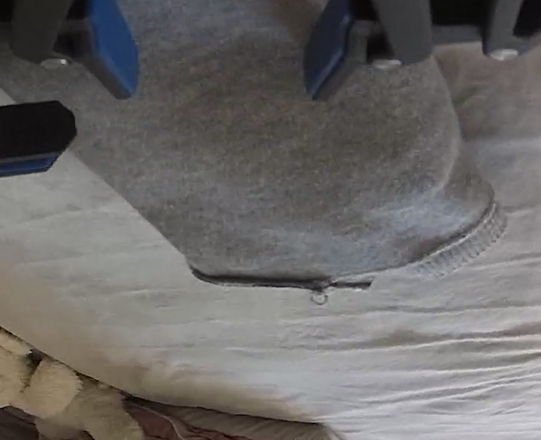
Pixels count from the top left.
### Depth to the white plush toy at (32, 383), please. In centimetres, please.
About 72.7 centimeters.

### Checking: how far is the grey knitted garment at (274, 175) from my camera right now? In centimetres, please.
About 20.6 centimeters.

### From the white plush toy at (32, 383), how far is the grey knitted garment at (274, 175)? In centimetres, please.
About 68.5 centimeters.

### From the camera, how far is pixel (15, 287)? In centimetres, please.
About 53.0 centimeters.

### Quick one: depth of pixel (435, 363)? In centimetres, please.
About 48.5 centimeters.

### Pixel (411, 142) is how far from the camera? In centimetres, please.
About 18.9 centimeters.

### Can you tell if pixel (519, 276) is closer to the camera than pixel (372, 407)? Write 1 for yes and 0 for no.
1

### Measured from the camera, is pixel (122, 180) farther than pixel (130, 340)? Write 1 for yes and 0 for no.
0

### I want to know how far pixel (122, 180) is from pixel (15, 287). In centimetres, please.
About 37.1 centimeters.

